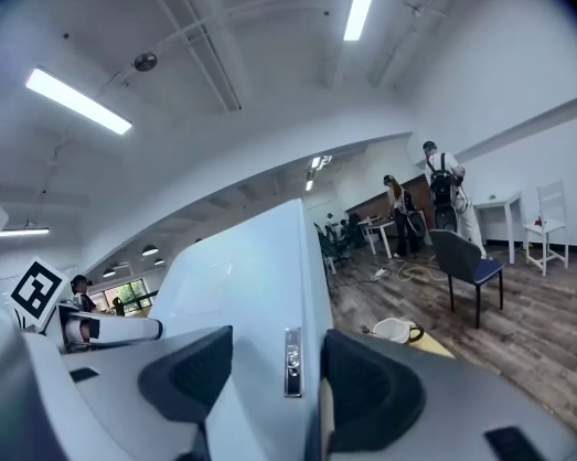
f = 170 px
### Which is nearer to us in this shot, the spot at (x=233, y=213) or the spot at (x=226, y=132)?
Comparing the spot at (x=233, y=213) with the spot at (x=226, y=132), the nearer to the camera is the spot at (x=226, y=132).

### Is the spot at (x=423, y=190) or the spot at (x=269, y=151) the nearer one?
Of the two, the spot at (x=423, y=190) and the spot at (x=269, y=151), the one nearest the camera is the spot at (x=269, y=151).

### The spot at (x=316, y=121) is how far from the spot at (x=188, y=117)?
distance from the spot at (x=188, y=117) to the spot at (x=316, y=121) is roughly 2.25 metres

